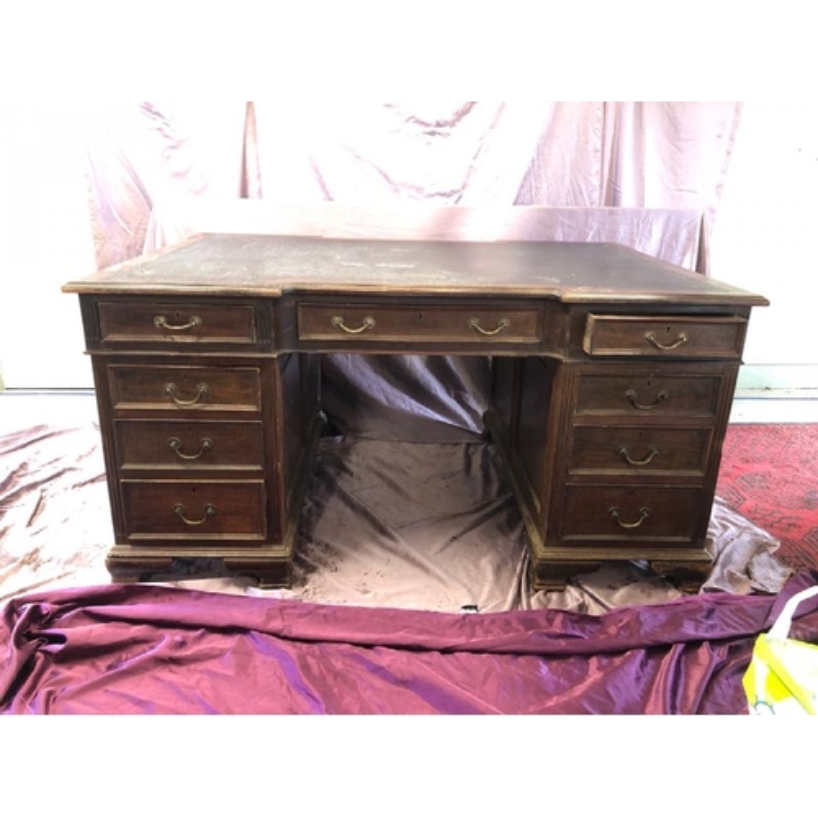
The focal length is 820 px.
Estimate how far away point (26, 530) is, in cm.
214.2
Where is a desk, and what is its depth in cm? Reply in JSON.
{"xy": [511, 303], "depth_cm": 179.7}
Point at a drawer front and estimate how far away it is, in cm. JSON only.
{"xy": [417, 324], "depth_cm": 180.7}
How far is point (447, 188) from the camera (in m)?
2.55
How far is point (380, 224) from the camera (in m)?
2.56
